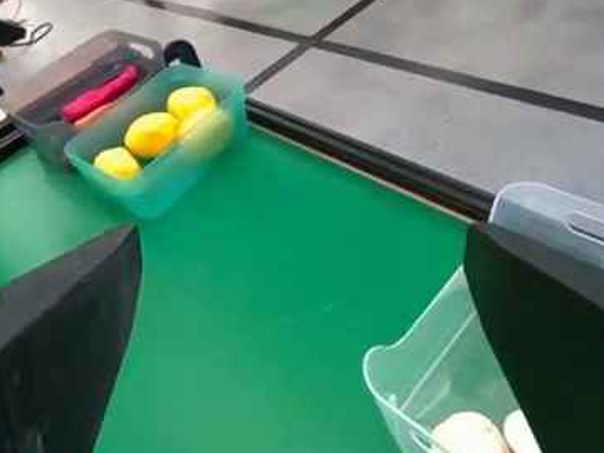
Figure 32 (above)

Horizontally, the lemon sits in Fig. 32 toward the left.
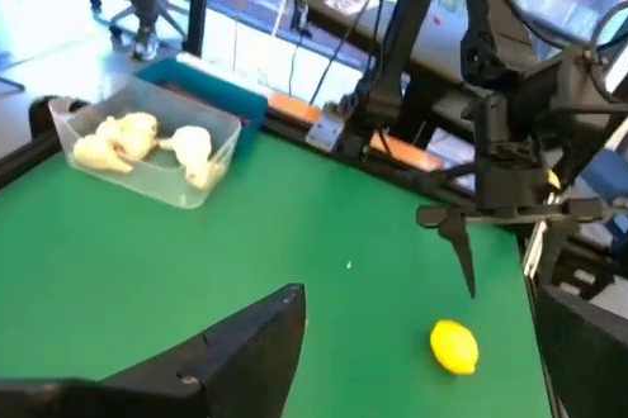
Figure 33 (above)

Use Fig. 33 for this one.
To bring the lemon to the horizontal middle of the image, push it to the left.
